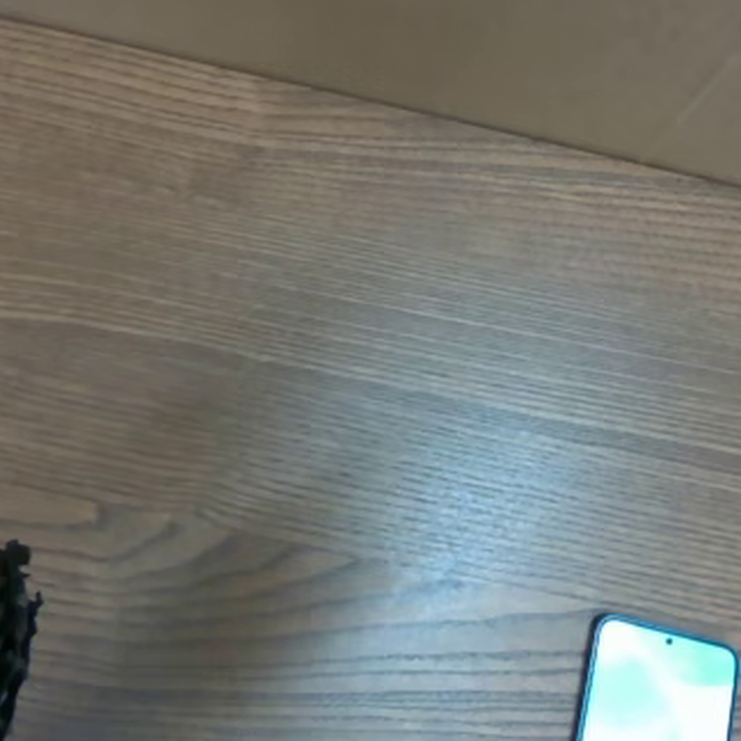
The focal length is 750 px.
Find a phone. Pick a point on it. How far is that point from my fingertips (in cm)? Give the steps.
Where the fingertips would meet: pixel (378, 594), depth ~ 9.5 cm
Phone: pixel (662, 680), depth ~ 37.1 cm
Forward = object depth - fingertip depth = 37.1 - 9.5 = 27.6 cm
Right of the fingertips ~ 13.9 cm
Down from the fingertips ~ 14.2 cm
Straight-line distance = sqrt(forward**2 + right**2 + down**2) = sqrt(27.6**2 + 13.9**2 + 14.2**2) = 34.0 cm
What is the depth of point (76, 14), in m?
0.421
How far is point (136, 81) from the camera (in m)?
0.430
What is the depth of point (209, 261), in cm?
40.9
